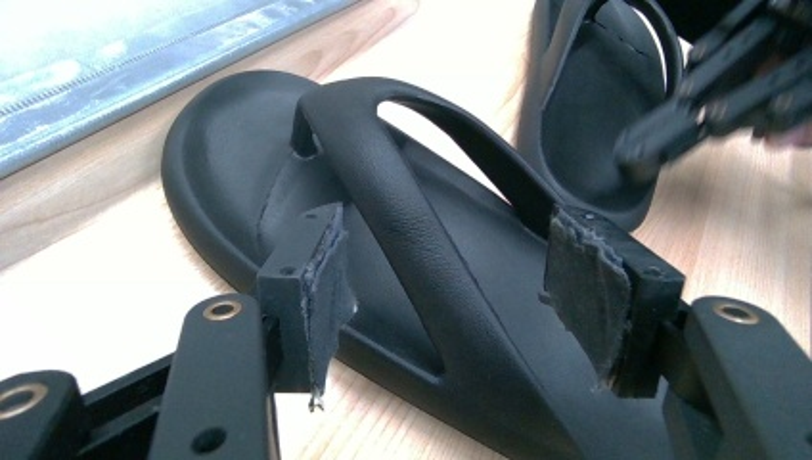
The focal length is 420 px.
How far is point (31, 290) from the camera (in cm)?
15.4
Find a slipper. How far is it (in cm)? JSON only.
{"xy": [282, 148], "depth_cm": 19.9}
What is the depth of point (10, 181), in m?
0.172
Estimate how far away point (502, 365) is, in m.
0.144
